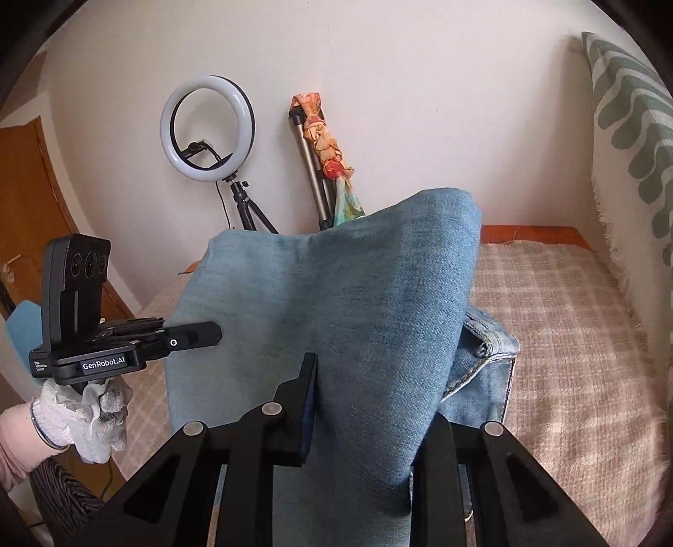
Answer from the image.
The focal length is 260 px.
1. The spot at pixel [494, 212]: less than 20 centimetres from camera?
No.
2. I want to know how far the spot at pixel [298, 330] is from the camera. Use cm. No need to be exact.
17 centimetres.
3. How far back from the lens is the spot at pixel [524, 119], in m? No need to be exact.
0.29 metres.
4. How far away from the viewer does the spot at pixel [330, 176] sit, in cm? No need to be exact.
44 centimetres.
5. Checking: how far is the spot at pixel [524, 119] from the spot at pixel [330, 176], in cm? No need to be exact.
39 centimetres.
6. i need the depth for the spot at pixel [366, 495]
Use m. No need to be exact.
0.06 metres.
